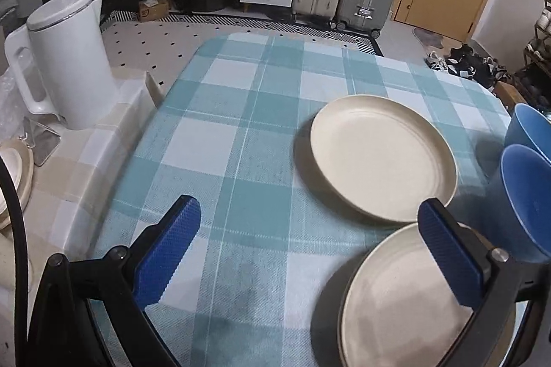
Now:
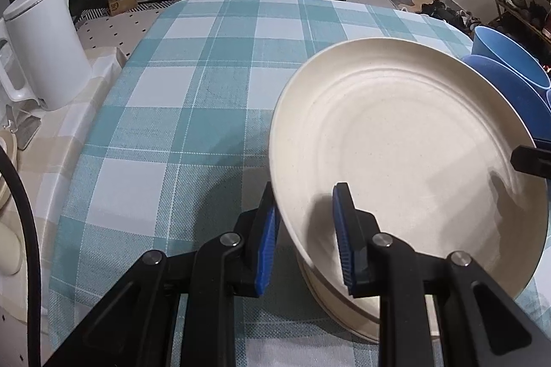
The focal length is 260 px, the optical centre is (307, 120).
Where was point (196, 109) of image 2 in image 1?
[239, 181]
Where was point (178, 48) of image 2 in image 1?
[218, 98]
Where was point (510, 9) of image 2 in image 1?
[537, 61]
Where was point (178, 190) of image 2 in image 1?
[221, 270]
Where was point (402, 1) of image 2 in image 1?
[431, 43]
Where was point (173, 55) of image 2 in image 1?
[212, 107]
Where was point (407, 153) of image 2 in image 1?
hidden
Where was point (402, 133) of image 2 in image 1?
hidden
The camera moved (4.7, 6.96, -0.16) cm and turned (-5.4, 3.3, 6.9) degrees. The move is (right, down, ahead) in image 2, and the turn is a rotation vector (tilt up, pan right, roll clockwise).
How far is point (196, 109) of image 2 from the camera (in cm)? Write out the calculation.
In image 1: (239, 181)
Lens distortion: too large to triangulate
Depth ≈ 30.4 cm
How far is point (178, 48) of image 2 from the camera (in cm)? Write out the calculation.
In image 1: (218, 98)
Lens distortion: too large to triangulate
Depth ≈ 39.1 cm
